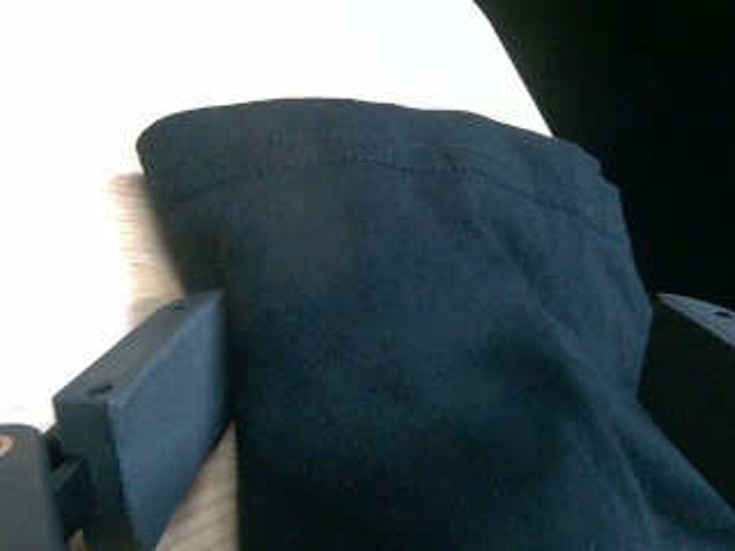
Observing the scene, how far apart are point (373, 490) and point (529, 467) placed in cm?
2.8

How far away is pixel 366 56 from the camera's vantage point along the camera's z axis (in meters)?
0.22

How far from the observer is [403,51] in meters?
0.25

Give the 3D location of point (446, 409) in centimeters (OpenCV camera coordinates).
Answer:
(1.3, 2.2, 8.0)

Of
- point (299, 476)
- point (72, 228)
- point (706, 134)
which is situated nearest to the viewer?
point (299, 476)

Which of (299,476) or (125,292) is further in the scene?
(125,292)

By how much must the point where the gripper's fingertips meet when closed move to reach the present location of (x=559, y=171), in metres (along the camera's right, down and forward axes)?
(0.037, -0.035, 0.018)

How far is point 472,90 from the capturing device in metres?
0.29

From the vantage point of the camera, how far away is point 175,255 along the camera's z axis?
0.10 m

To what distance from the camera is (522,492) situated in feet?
0.27

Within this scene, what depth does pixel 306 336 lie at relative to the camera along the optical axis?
78 mm

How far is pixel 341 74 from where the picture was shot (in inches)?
7.65

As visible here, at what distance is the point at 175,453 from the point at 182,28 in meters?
0.12

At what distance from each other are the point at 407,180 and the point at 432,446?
0.05 metres

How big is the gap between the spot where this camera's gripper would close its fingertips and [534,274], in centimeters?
2.8

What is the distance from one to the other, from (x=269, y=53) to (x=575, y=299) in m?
0.12

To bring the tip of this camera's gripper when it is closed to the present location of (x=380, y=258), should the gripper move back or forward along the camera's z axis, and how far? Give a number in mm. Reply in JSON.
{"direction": "back", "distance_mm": 29}

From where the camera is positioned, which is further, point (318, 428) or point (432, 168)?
point (432, 168)

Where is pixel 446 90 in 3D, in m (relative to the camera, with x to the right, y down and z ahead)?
(0.042, -0.098, 0.264)

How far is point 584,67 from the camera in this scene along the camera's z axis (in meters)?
0.96

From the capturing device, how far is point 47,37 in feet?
0.37

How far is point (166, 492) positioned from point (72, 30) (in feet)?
0.35

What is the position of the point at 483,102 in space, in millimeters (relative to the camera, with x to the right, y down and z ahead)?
(70, -104, 296)

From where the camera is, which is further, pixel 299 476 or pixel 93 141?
pixel 93 141

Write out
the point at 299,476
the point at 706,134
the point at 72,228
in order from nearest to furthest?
the point at 299,476, the point at 72,228, the point at 706,134

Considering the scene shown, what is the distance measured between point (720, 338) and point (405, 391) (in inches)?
1.96

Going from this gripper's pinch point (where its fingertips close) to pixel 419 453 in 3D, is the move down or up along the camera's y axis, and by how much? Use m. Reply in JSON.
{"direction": "down", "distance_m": 0.020}
